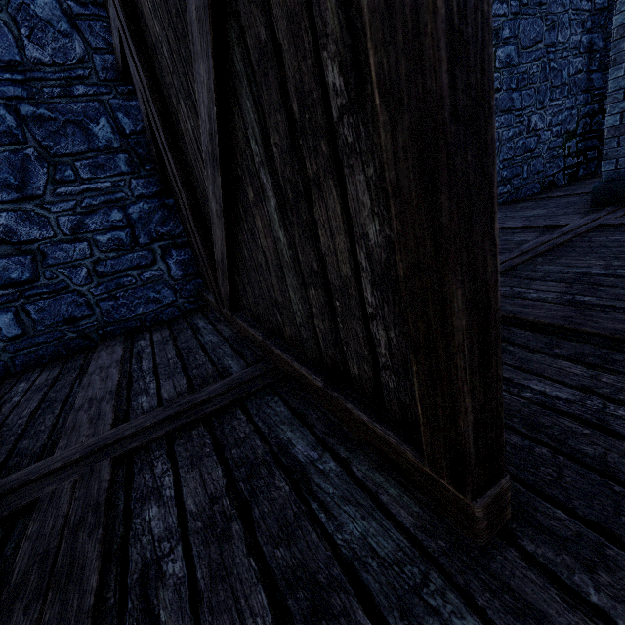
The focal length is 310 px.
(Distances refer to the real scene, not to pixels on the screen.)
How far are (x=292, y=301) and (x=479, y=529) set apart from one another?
3.99ft

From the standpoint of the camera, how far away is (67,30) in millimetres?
3477

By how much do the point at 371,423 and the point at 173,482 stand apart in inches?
41.9

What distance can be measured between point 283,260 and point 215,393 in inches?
44.5

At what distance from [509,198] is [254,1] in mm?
8620

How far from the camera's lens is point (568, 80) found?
802 cm

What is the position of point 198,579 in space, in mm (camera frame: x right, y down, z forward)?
(-396, 931, 1089)

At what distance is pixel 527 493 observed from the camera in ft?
3.64

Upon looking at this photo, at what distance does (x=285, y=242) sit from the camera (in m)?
1.51

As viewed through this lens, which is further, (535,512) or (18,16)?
(18,16)

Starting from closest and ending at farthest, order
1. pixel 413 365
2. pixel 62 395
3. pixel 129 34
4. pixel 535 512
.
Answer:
pixel 413 365 → pixel 535 512 → pixel 129 34 → pixel 62 395

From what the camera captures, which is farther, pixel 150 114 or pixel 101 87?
pixel 101 87

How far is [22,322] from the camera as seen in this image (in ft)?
12.4

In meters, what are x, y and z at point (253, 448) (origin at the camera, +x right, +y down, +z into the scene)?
(-0.31, 0.71, 1.64)

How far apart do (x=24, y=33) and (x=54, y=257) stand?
2346mm

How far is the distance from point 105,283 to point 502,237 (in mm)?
5548

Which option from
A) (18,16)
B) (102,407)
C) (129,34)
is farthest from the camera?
(18,16)

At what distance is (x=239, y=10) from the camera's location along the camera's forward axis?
114cm

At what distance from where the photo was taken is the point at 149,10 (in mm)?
2096

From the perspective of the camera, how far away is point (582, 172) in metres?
9.16

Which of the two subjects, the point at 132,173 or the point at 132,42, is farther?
the point at 132,173

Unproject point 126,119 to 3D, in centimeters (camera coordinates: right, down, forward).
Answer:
(-230, -239, 387)

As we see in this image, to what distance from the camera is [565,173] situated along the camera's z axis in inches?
345
